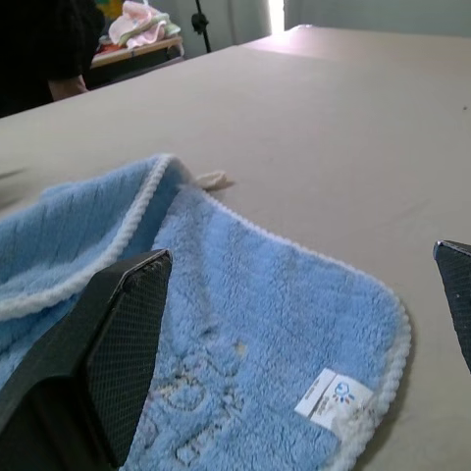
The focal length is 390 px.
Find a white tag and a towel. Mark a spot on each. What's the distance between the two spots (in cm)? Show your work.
White tag: at (334, 396), depth ≈ 15.3 cm
Towel: at (264, 313), depth ≈ 19.7 cm
Difference in the image plane ≈ 3.7 cm
Depth difference = 19.7 - 15.3 = 4.4 cm
Straight-line distance = sqrt(difference in the image plane^2 + depth difference^2) = sqrt(3.7^2 + 4.4^2) = 5.7 cm
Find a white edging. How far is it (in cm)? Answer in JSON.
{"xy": [357, 429], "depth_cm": 14.2}
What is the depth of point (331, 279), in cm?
21.0
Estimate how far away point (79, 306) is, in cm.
6.7
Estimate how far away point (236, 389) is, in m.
0.166
